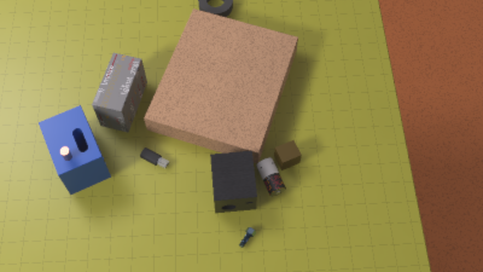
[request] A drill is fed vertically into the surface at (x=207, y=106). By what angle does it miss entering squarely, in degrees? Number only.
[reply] 0
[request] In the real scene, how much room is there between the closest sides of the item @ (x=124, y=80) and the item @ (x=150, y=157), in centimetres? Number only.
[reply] 4.1
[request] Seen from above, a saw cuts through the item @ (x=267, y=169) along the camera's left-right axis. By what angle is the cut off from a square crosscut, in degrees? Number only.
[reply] 23
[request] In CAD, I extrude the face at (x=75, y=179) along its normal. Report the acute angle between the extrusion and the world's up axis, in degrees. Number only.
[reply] 90
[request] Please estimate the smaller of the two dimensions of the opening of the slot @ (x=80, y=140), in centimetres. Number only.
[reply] 1.4
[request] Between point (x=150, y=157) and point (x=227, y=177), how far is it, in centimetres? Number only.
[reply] 13.2
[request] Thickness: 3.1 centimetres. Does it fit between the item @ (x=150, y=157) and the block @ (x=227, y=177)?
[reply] Yes
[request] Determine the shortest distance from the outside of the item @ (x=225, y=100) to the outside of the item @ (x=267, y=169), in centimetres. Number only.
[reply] 0.6
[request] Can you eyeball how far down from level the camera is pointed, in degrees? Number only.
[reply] 65
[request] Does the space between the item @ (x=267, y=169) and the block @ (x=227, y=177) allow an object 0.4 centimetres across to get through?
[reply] Yes
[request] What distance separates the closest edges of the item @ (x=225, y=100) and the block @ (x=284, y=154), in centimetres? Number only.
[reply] 1.9
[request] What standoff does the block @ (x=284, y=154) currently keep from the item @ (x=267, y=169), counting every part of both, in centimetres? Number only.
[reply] 0.8
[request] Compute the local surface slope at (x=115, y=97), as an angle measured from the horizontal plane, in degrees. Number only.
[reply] 0
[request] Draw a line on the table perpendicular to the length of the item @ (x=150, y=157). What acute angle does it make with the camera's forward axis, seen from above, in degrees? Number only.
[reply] 29
